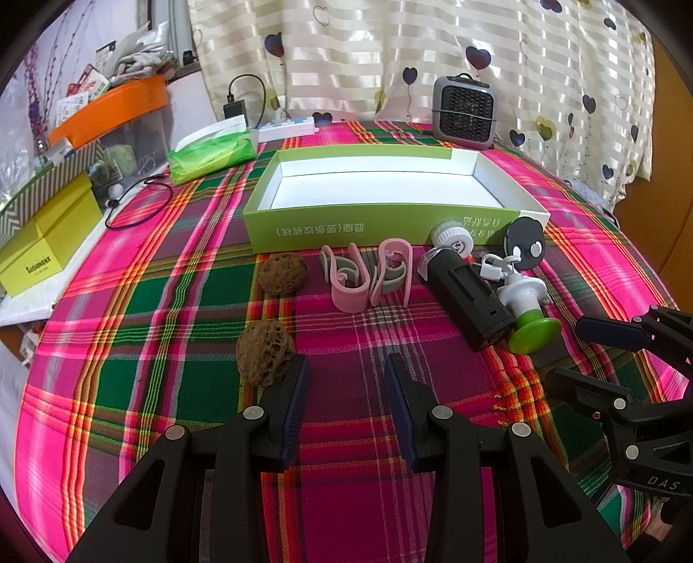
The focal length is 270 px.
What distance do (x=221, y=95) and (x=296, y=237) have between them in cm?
51.6

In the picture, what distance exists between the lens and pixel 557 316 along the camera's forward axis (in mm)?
142

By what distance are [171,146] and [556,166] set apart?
3.514ft

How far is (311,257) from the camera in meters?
0.184

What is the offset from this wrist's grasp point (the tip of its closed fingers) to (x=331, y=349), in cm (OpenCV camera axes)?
(-0.8, -0.6, 0.5)

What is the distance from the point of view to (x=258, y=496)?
5.0cm

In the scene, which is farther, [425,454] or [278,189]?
[278,189]

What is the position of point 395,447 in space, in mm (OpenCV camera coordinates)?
(21, 66, 100)

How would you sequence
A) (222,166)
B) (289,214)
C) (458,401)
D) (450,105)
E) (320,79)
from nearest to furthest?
(458,401) < (289,214) < (222,166) < (450,105) < (320,79)

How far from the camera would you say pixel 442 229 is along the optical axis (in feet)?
0.552

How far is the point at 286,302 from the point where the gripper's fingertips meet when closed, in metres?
0.054

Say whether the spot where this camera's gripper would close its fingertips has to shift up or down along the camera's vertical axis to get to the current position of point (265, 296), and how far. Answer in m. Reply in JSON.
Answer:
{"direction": "up", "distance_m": 0.033}

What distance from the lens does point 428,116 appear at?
51.5 centimetres

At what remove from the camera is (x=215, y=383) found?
12.2 centimetres

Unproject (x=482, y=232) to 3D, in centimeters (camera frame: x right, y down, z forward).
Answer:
(10.3, -4.7, 18.1)

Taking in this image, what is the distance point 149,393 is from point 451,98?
53.7 cm

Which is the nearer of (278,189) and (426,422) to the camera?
(426,422)

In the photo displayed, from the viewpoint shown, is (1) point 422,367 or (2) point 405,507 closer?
(2) point 405,507

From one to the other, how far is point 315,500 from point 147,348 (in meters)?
0.136

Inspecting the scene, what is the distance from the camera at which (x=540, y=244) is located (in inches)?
6.64

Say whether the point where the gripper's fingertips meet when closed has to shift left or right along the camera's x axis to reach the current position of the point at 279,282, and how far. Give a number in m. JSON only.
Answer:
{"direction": "left", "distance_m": 0.038}

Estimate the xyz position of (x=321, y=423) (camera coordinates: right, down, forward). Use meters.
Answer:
(-0.011, 0.058, 0.109)

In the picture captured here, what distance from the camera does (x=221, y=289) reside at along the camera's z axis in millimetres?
167

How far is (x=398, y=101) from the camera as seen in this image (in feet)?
1.584

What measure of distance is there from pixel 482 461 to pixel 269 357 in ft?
0.299

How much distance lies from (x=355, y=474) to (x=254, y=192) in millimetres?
194

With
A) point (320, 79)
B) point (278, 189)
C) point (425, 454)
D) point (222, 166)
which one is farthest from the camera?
point (320, 79)
